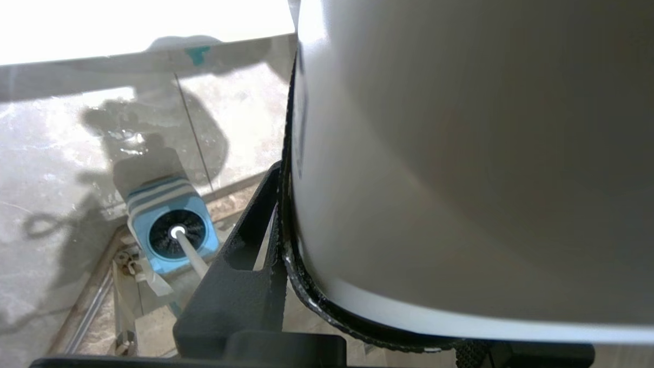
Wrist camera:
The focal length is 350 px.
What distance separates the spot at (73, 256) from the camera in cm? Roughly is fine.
59

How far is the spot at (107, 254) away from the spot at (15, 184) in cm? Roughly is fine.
17

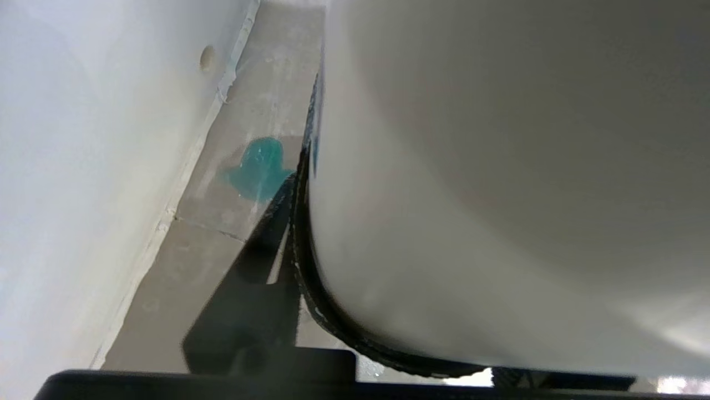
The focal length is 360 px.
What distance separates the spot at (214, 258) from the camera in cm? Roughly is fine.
20

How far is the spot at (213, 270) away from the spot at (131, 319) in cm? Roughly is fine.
5

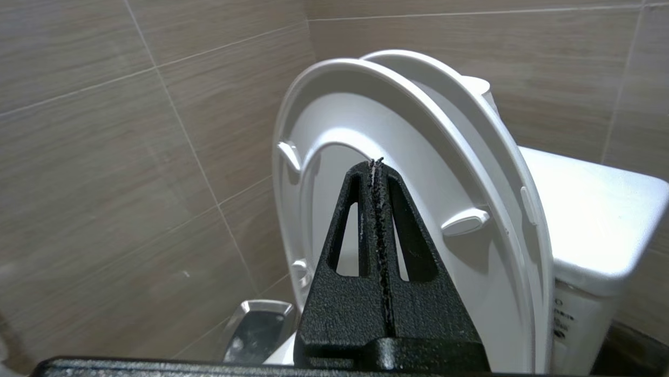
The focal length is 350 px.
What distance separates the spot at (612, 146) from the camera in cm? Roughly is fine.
48

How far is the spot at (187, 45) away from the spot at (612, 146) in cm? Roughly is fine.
75

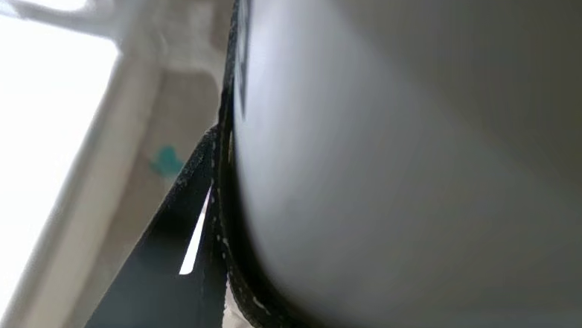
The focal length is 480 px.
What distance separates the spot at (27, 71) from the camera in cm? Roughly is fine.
26

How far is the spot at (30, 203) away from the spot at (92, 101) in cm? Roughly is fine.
6

